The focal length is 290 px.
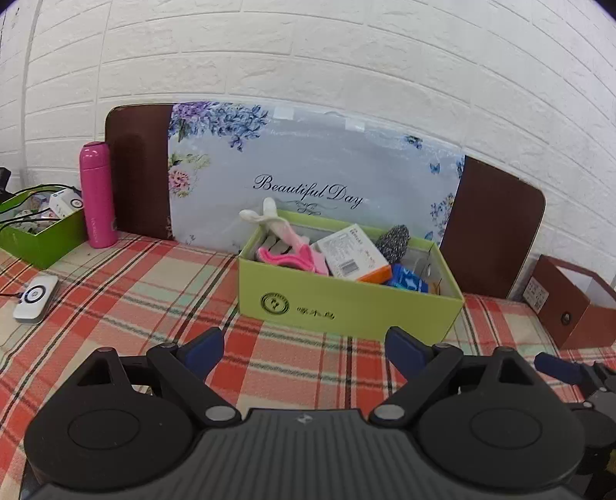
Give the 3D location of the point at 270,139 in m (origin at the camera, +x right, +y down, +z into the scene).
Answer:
(-0.051, -0.183, 0.405)

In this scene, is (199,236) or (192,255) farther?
(199,236)

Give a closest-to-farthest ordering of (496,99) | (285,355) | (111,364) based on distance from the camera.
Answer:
(111,364) < (285,355) < (496,99)

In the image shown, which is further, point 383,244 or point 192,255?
point 192,255

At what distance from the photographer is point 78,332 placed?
271mm

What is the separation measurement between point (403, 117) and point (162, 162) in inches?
16.08

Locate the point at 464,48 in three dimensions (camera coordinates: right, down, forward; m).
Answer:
(0.260, -0.344, 0.312)

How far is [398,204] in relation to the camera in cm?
43.4

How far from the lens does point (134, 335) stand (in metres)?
0.30

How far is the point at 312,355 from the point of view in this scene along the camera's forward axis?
32.4cm

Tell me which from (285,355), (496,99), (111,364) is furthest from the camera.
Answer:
(496,99)

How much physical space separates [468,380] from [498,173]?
451mm

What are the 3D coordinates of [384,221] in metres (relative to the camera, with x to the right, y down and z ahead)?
(0.129, -0.063, 0.450)

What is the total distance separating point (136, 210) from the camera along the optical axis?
19.14 inches

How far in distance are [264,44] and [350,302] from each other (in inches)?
15.86

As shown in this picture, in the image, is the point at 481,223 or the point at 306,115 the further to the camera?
the point at 481,223

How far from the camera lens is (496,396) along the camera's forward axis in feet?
0.19

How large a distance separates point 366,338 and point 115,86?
24.46 inches

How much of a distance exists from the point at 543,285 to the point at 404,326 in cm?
37.8

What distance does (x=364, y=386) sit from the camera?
0.29 metres

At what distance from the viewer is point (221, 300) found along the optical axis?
0.38m

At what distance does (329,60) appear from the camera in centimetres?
35.8

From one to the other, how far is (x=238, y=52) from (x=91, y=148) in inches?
11.67
